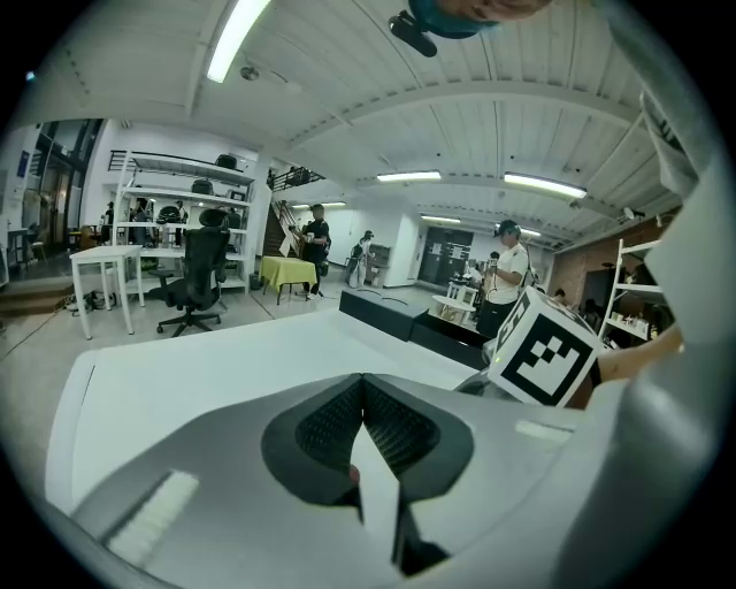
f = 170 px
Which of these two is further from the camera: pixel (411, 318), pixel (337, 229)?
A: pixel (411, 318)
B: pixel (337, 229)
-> B: pixel (337, 229)
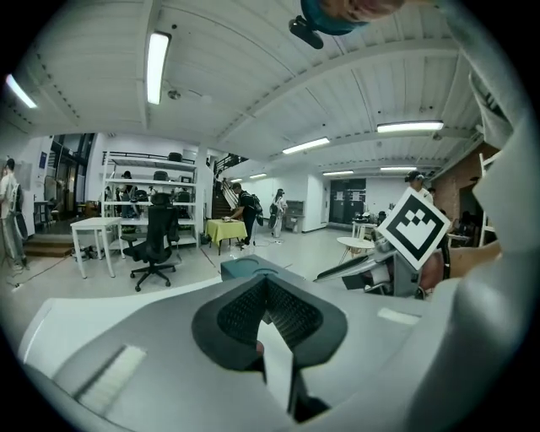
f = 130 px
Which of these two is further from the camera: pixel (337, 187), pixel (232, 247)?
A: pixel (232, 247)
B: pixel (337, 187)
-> B: pixel (337, 187)
